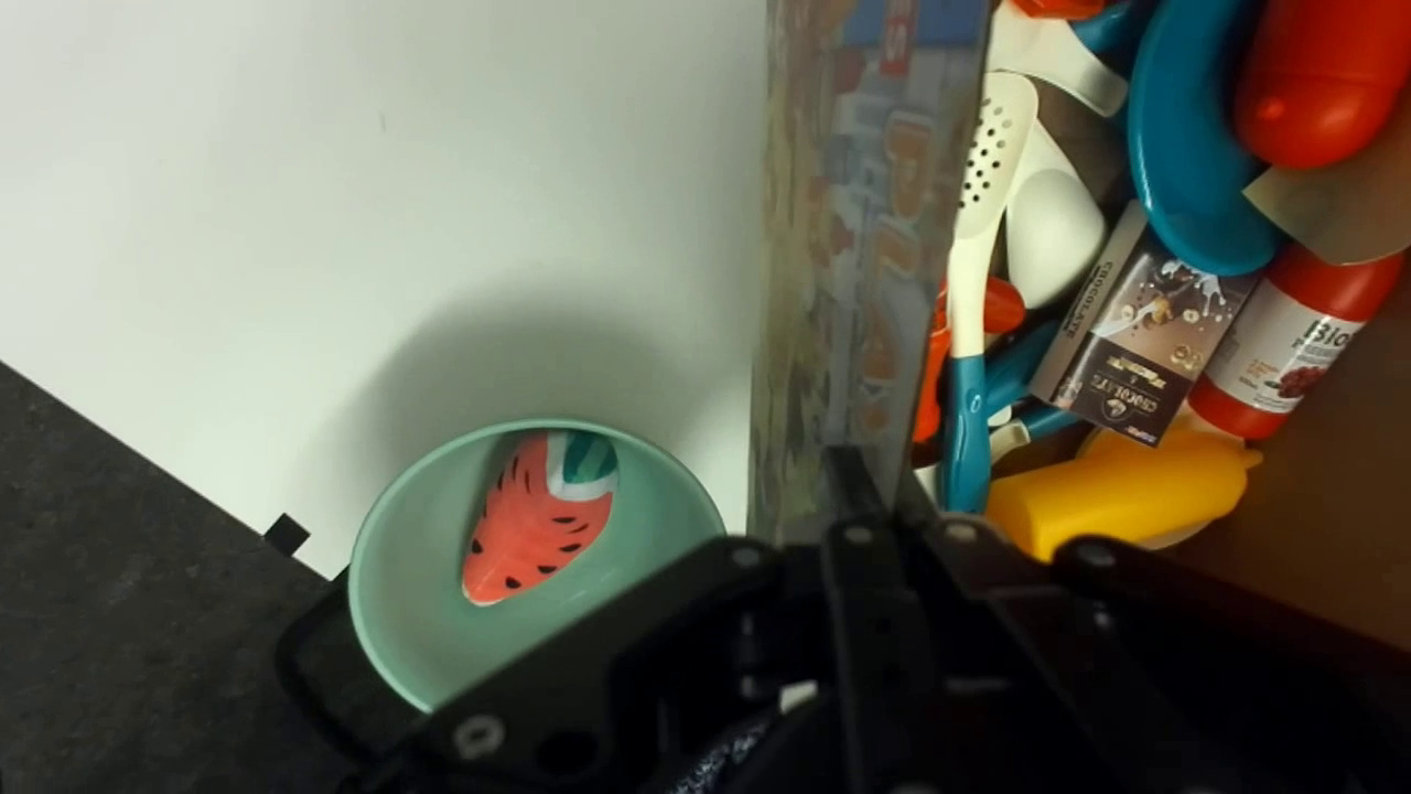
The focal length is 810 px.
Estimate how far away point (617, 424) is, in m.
0.43
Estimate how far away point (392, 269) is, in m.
0.39
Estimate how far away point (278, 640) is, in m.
1.29
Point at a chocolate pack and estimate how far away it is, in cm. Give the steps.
Position in the image: (1141, 332)
Opposite edges: (1091, 421), (1181, 262)
Size in the image = √((1181 − 1091)² + (421 − 262)²) = 183 px
Actual size ≈ 6.1 cm
Distance = focal length × actual size / size in the image = 810 × 6.1 / 183 = 27.0 cm
